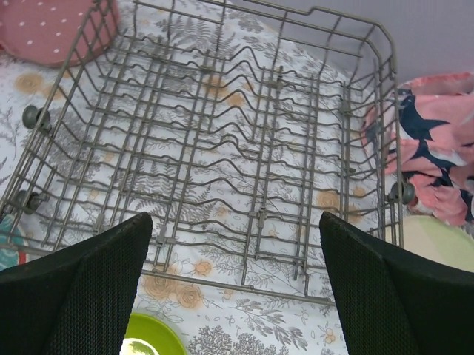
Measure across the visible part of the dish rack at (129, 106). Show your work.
Physical size ≈ 46.1 cm
Opposite edges: (28, 107), (384, 167)
Size in the image = √((384 - 28)² + (167 - 107)²) = 361 px
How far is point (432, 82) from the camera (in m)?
0.47
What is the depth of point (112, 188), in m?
0.40
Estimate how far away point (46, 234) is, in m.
0.37
